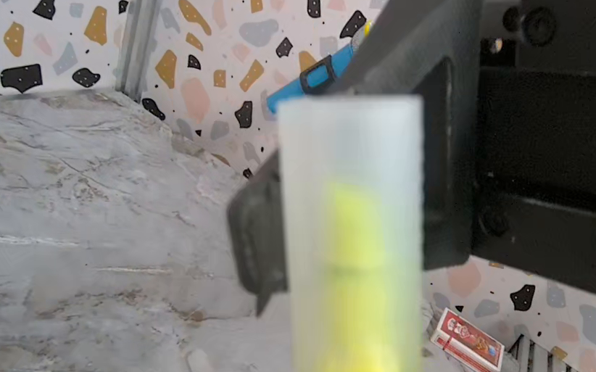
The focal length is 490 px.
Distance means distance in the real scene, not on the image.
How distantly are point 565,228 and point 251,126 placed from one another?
2.328 feet

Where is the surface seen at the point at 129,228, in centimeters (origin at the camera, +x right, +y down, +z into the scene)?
(-17.2, 4.5, 54.8)

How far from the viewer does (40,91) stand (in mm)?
758

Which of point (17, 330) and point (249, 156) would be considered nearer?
point (17, 330)

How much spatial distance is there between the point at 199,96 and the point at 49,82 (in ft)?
0.653

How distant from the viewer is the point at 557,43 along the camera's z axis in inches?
4.07

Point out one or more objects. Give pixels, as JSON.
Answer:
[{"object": "clear cap", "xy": [352, 241]}]

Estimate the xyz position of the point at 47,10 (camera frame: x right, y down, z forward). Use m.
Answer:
(-0.312, -0.205, 0.714)

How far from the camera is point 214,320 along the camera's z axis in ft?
1.567

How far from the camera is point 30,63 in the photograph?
0.726m

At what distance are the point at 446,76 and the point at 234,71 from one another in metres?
0.706

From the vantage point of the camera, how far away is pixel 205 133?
2.773ft

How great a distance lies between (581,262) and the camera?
108mm

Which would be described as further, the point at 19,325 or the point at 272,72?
the point at 272,72

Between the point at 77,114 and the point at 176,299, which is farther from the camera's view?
the point at 77,114

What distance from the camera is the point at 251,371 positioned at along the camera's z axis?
1.439ft

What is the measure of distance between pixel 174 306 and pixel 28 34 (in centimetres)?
42.7

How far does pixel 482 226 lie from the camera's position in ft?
0.421
